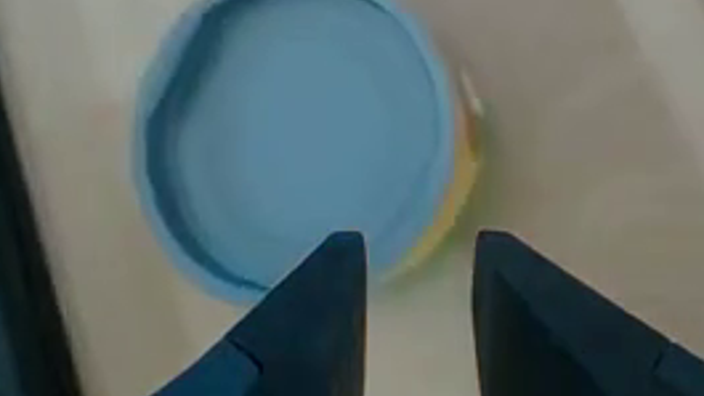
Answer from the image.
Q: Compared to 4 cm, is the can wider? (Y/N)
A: Y
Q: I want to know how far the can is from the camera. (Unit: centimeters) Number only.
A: 16
